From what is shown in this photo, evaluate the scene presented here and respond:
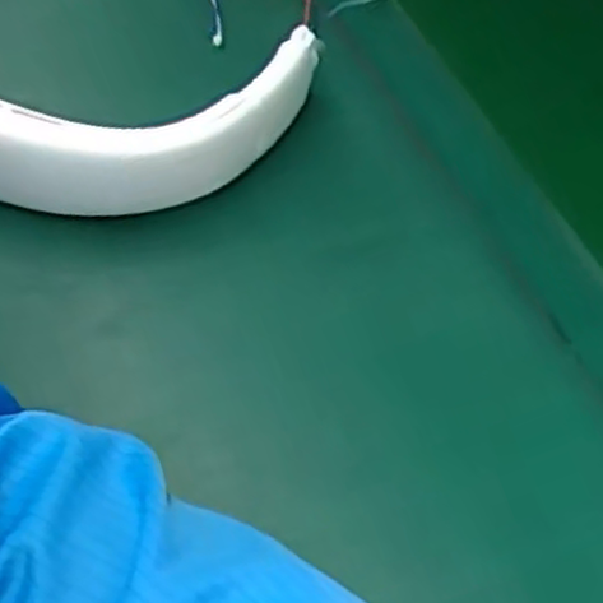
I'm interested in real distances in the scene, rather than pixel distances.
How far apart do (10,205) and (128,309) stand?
0.281 ft

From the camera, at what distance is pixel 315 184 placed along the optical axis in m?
0.489

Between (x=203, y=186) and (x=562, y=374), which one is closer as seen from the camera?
(x=562, y=374)

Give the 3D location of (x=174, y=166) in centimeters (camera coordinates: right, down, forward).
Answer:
(-5.9, -6.2, 44.6)

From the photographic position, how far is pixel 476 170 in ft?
1.647

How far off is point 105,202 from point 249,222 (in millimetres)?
71

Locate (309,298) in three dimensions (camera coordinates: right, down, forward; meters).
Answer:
(0.004, 0.000, 0.444)

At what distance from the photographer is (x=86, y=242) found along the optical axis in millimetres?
471

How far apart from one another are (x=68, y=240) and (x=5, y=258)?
0.112ft

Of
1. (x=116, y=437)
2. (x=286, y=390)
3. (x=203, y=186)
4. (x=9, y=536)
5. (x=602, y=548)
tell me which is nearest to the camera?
(x=9, y=536)

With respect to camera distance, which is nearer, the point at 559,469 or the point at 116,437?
the point at 116,437

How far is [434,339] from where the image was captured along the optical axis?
0.428 m

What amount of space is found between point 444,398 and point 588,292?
3.54 inches

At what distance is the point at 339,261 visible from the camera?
1.498 ft

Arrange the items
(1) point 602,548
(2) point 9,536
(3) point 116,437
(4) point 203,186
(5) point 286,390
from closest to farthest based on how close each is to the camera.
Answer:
1. (2) point 9,536
2. (3) point 116,437
3. (1) point 602,548
4. (5) point 286,390
5. (4) point 203,186

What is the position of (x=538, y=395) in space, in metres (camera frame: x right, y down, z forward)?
(0.108, 0.043, 0.417)

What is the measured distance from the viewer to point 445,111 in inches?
21.31

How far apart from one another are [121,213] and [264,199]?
7.2 cm

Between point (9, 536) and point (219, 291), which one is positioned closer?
point (9, 536)

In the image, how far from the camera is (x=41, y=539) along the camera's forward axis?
26.8cm

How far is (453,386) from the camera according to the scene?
41.8 centimetres

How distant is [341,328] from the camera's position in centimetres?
43.5

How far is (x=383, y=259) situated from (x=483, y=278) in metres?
0.051
